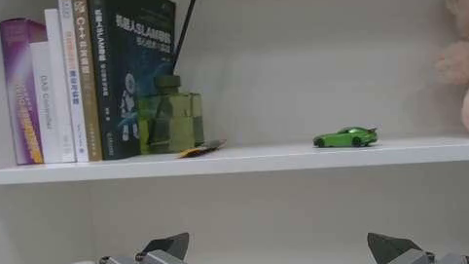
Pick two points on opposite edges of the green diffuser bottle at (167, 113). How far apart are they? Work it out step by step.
True size: about 9.3 cm
Endpoints: (139, 116), (200, 111)
Apparent size = sqrt((200 - 139)^2 + (116 - 111)^2) = 61 px
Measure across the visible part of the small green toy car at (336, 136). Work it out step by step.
True size: about 7.9 cm
Endpoints: (314, 137), (376, 136)
Apparent size = sqrt((376 - 314)^2 + (137 - 136)^2) = 62 px
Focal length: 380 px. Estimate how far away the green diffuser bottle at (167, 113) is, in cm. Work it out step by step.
Distance = focal length * true size / apparent size = 380 * 9.3 / 61 = 57.9 cm
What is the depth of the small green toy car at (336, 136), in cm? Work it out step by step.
Distance = focal length * true size / apparent size = 380 * 7.9 / 62 = 48.4 cm
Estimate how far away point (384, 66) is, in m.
0.656
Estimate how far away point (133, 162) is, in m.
0.482
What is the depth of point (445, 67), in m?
0.552
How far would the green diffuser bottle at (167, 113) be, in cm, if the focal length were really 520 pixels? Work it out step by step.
Distance = focal length * true size / apparent size = 520 * 9.3 / 61 = 79.3 cm
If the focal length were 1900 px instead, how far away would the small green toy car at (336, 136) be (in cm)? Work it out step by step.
Distance = focal length * true size / apparent size = 1900 * 7.9 / 62 = 242.1 cm
